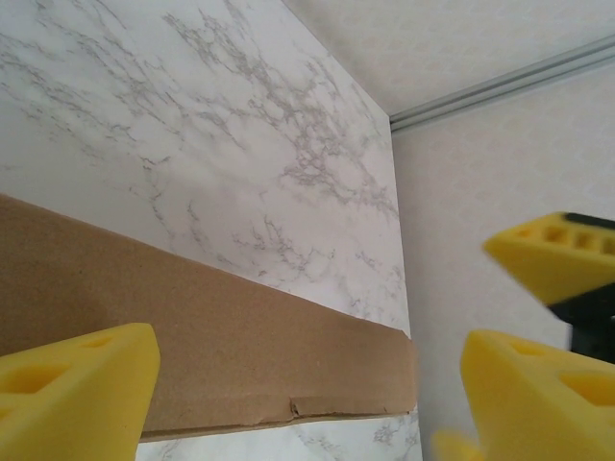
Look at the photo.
I want to know how far the point at 222,445 is from the camera.
314 millimeters
From the camera's point of view, is the point at 18,150 more than 100 millimeters away? Yes or no?
yes
Between the point at 52,289 and the point at 149,88, which is further from where the shot was taken?
the point at 149,88
